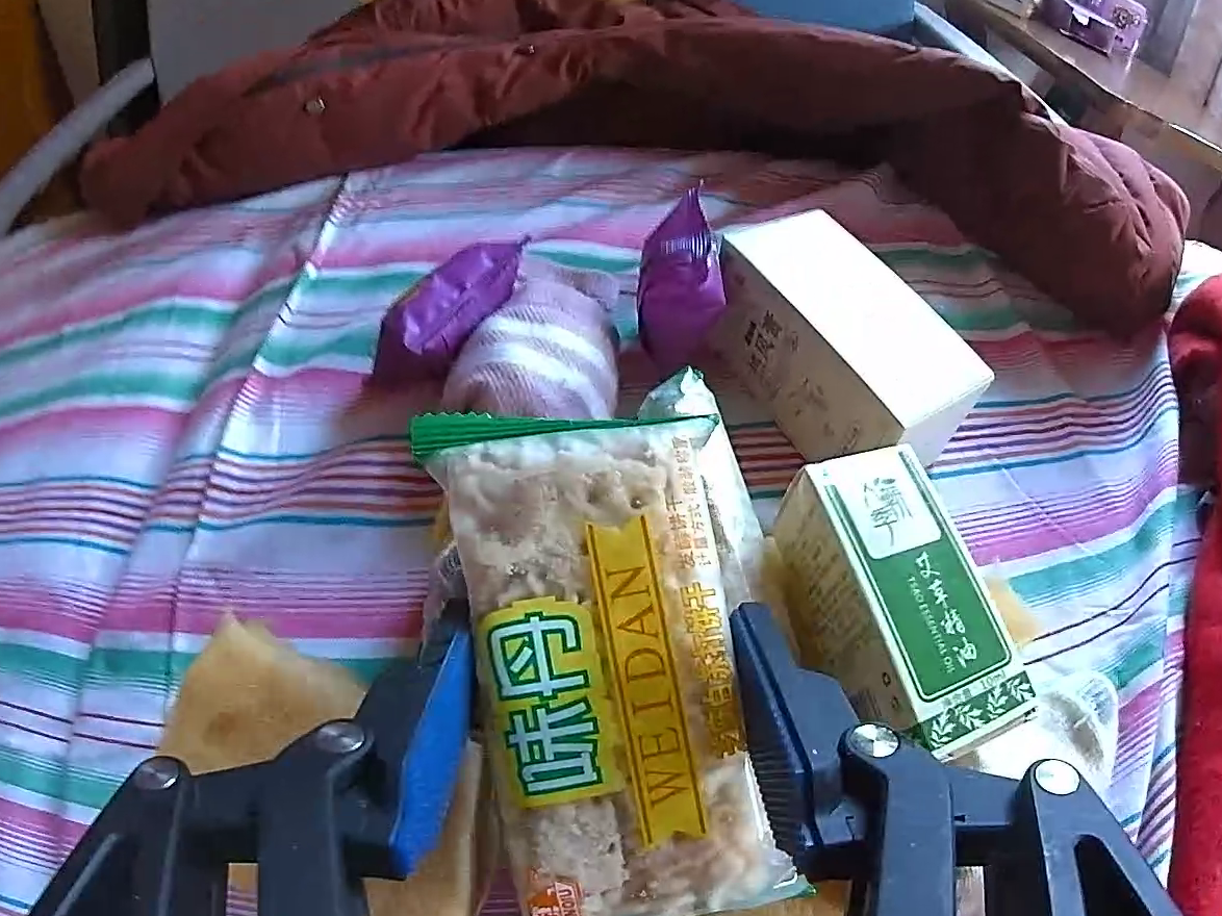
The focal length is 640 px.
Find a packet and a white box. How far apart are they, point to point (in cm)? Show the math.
Packet: pixel (604, 654), depth ~ 10.6 cm
White box: pixel (853, 362), depth ~ 18.4 cm
Gap across the image ~ 9.8 cm
Depth gap = 18.4 - 10.6 = 7.8 cm
Distance = sqrt(gap across the image**2 + depth gap**2) = sqrt(9.8**2 + 7.8**2) = 12.5 cm
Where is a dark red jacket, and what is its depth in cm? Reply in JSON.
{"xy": [448, 61], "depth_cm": 30.6}
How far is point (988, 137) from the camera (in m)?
0.256
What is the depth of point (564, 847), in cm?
9.6
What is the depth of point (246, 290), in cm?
28.3
